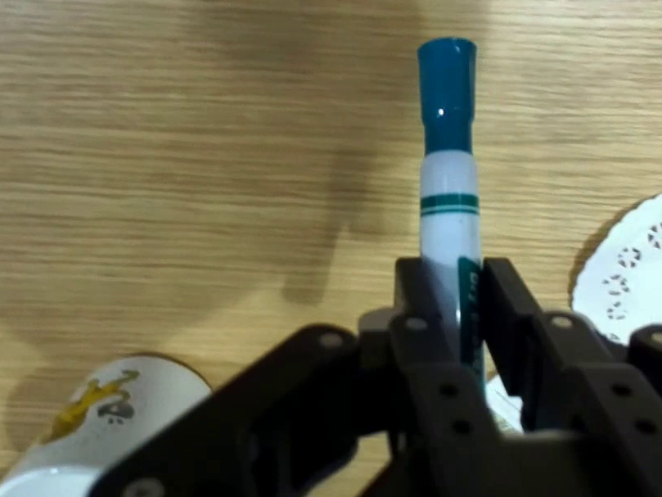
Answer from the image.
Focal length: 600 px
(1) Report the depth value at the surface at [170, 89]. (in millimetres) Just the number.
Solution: 261
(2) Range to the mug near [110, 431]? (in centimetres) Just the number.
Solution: 25.9
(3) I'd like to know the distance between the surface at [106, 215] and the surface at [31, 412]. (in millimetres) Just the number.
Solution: 132
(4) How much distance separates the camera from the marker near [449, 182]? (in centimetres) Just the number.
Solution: 17.3
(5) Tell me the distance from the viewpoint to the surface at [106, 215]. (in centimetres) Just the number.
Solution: 28.7
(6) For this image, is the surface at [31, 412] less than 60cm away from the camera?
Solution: Yep
